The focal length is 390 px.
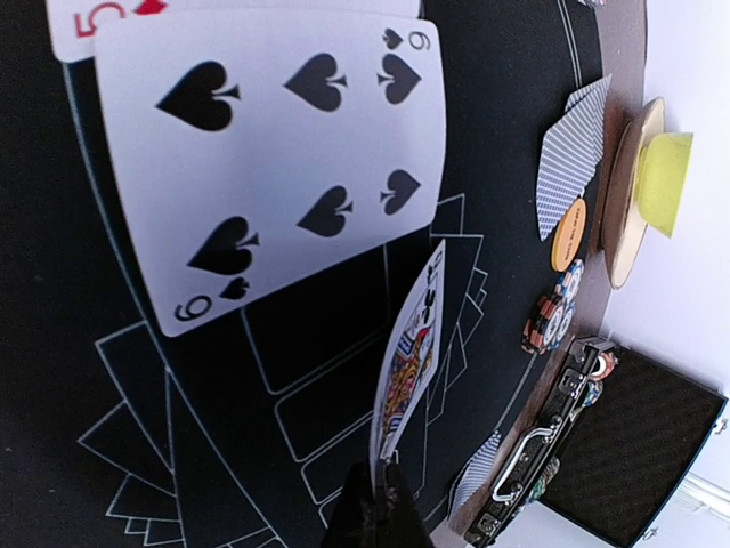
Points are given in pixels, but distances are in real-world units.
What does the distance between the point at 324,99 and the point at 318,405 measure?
0.286 feet

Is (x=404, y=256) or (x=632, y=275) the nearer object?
(x=404, y=256)

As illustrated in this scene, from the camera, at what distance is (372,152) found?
0.303 ft

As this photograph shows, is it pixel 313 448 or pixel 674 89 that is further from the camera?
pixel 674 89

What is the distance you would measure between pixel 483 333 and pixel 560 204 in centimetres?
8.4

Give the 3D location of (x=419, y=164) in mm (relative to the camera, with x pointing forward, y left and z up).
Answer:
(106, -14, 30)

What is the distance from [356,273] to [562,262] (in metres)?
0.18

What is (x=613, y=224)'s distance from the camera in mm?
279

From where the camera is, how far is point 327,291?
0.330ft

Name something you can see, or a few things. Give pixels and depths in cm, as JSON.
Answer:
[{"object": "face card", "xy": [411, 353], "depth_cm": 11.7}]

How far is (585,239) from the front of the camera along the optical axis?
0.857ft

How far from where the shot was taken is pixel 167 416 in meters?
0.08

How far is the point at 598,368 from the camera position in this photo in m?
0.35

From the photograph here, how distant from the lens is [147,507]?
8.0 centimetres

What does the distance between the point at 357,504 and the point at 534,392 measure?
1.018ft

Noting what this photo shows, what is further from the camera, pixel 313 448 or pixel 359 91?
pixel 313 448

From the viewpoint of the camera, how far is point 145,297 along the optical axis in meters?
0.07

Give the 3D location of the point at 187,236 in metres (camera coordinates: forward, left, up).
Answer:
(0.068, 0.035, 0.006)
